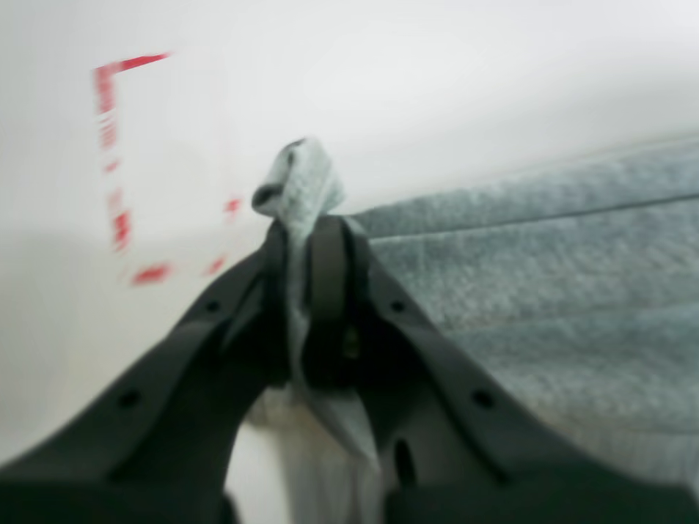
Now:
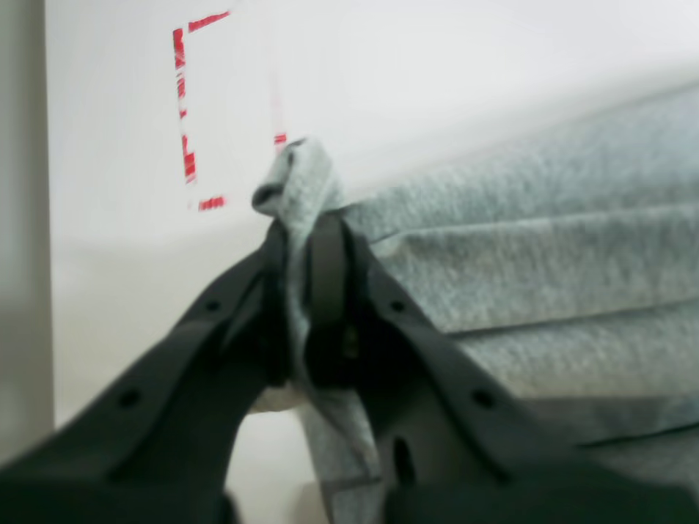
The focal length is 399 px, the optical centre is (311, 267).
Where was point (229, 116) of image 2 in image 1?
[170, 170]
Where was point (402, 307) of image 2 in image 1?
on the gripper
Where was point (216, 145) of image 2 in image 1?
[153, 203]
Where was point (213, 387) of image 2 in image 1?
on the gripper
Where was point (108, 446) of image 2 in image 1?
on the gripper
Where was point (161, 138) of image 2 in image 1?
[81, 188]
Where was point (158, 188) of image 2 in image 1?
[76, 250]
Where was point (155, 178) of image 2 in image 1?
[71, 237]
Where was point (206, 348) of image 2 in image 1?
on the gripper
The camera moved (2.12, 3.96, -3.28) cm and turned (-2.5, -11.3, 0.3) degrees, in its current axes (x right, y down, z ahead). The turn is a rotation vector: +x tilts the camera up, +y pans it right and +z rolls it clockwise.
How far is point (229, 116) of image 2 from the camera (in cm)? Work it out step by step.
Match in image 1: (170, 170)
Lens distortion: small
Corrected for the turn = (170, 170) rotated by (2.5, 11.3, -0.3) degrees = (252, 157)
Shift in y = 157 − 116 = 41 px
Pixels from centre = 157 − 267 = -110 px
Depth = (focal length × move down − pixels from centre × move ahead) ÷ shift = (399 × 3.96 − (-110) × (-3.28)) ÷ 41 = (1580.04 − 360.8) ÷ 41 = 1219.24 ÷ 41 = 29.7 cm
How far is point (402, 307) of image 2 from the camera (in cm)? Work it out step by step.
Match in image 1: it moves with the camera, so can't triangulate
Depth ≈ 8.9 cm
